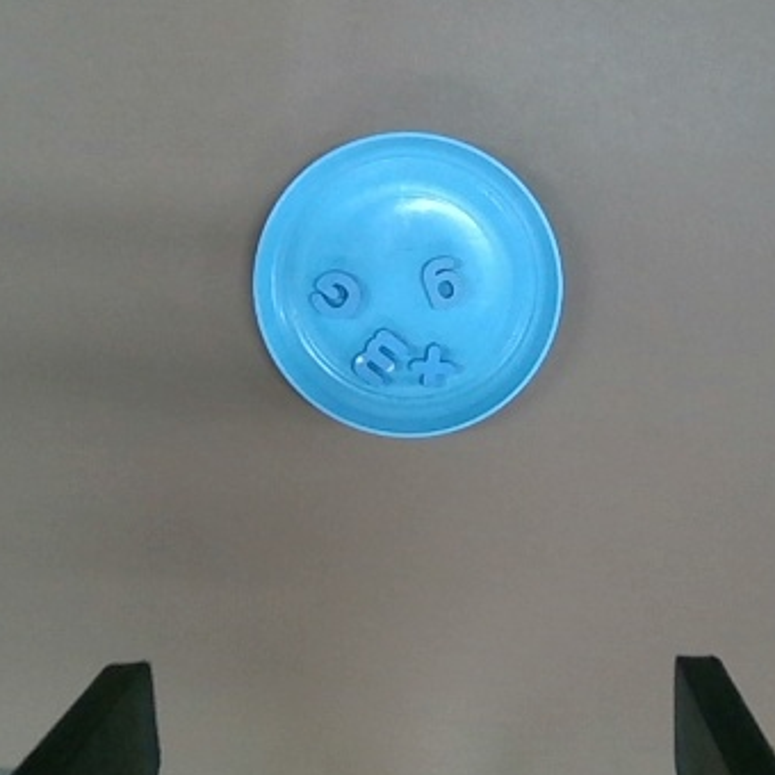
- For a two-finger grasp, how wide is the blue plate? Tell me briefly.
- It measures about 19.7 cm.
